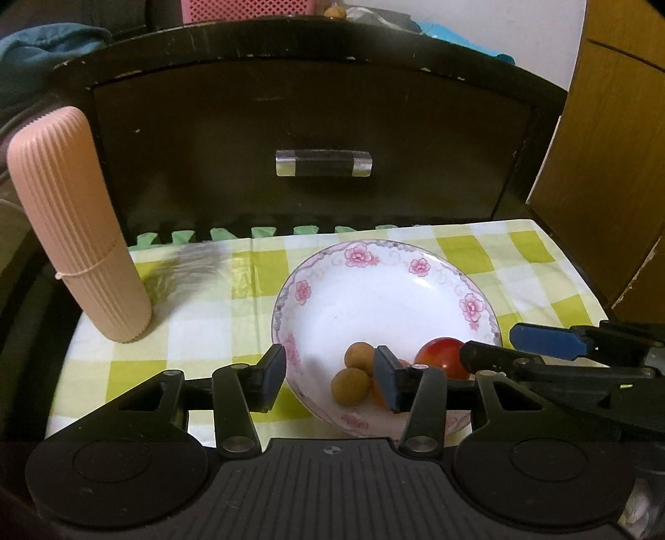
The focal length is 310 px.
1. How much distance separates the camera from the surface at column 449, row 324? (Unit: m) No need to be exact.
0.26 metres
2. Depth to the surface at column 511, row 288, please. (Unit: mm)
299 millimetres
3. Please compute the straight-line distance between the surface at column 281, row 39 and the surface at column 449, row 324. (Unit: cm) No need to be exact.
28 centimetres
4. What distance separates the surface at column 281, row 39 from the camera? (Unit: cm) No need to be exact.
19 centimetres
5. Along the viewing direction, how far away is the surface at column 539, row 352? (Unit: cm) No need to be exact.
16 centimetres
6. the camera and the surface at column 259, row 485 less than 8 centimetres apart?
yes
